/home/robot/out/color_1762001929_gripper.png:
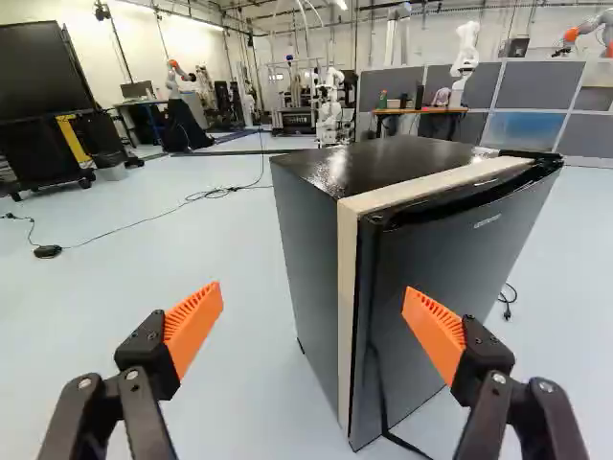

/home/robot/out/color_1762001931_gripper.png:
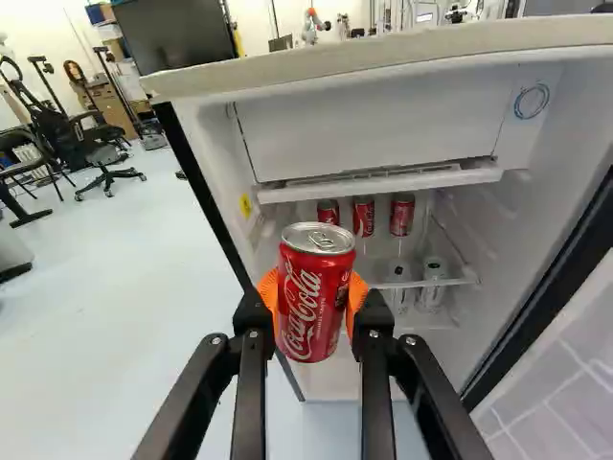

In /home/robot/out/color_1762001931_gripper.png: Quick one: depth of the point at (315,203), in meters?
0.65
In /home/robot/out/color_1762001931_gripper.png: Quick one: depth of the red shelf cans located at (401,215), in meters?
0.55
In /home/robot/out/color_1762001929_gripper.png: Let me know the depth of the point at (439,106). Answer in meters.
2.84
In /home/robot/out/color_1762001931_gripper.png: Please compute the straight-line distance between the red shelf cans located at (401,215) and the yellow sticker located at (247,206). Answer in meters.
0.38
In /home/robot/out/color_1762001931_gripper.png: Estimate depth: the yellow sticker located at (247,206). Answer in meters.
0.33
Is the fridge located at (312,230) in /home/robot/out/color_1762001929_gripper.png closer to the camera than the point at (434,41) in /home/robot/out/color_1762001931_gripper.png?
Nope
